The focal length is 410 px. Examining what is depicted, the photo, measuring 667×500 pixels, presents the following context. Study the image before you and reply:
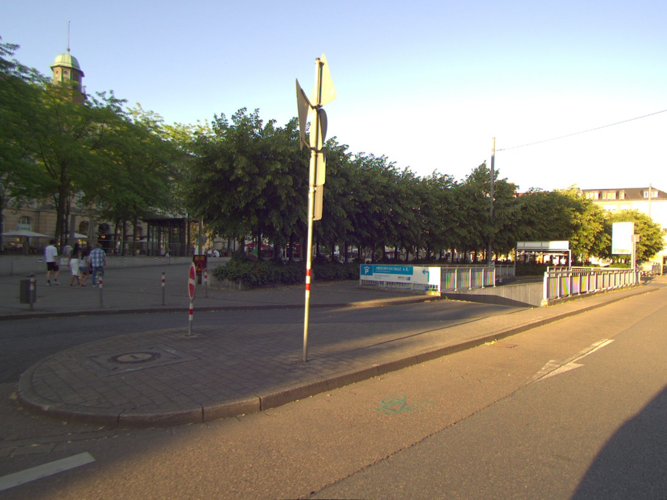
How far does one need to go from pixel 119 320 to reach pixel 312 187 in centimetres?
633

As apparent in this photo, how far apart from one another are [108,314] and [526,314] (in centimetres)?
1080

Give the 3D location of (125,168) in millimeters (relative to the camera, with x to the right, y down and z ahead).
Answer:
(-15925, -5999, 31083)

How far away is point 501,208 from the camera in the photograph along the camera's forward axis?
3270 centimetres

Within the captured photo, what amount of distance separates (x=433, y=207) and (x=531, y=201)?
1075cm

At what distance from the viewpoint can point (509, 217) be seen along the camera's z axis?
3301cm

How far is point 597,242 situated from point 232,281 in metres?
38.8

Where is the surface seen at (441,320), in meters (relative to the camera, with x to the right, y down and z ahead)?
(2.52, 1.58, 9.65)

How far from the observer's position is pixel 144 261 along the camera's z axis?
96.9ft

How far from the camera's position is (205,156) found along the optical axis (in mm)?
15684

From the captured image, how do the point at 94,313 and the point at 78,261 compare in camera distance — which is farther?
the point at 78,261

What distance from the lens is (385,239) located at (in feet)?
84.4

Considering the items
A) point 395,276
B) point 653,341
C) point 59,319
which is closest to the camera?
point 653,341

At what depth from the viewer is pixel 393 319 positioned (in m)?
9.59

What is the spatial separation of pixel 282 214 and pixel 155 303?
6.88 m

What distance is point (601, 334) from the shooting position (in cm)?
902

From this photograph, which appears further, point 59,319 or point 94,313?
point 94,313

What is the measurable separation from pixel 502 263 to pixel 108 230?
6196 cm

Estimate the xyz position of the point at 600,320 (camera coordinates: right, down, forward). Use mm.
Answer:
(7023, 1776, 10931)

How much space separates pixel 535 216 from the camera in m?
34.9

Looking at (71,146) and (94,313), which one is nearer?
(94,313)

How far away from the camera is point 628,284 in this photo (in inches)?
965

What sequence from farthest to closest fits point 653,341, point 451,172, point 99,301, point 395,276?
point 451,172 → point 395,276 → point 99,301 → point 653,341
